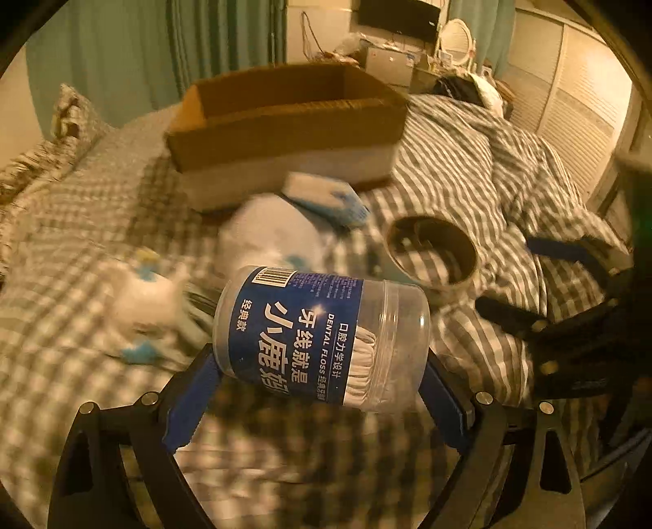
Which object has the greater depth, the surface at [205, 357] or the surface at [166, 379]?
The surface at [166, 379]
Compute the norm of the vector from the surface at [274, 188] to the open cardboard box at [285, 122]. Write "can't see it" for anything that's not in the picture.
About 68 millimeters
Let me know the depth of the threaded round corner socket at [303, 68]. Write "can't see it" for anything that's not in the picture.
can't see it
